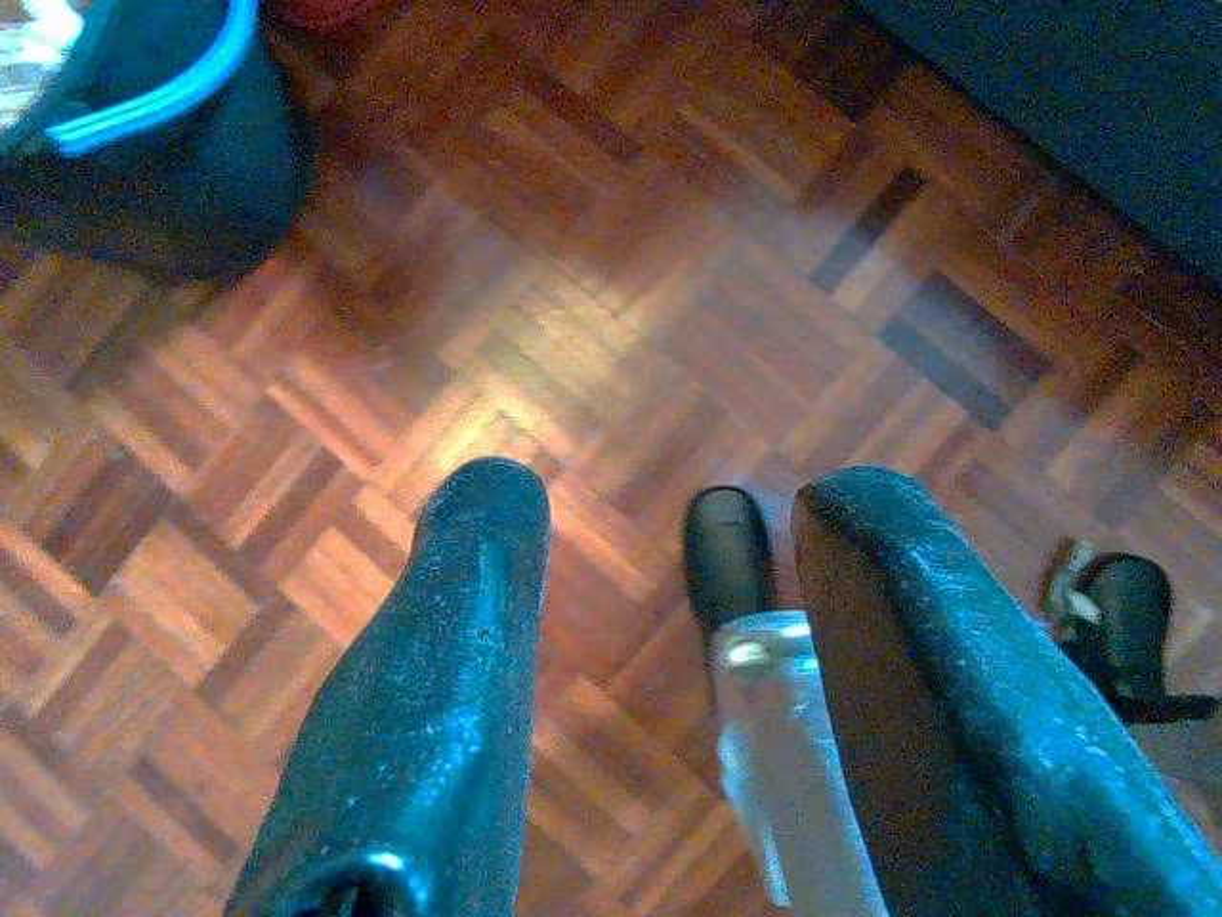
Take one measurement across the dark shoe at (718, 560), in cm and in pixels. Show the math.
True size ~ 7.0 cm
Endpoints: (686, 564), (770, 554)
Size in pixels = sqrt((770 - 686)**2 + (564 - 554)**2) = 85 px
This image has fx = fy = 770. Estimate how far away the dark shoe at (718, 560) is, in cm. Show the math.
Depth = focal length * true size / size in pixels = 770 * 7.0 / 85 = 63.4 cm
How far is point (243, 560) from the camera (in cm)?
68.5
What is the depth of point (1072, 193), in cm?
63.7
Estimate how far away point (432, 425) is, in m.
0.67
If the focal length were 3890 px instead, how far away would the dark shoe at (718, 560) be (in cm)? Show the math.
Depth = focal length * true size / size in pixels = 3890 * 7.0 / 85 = 320.4 cm
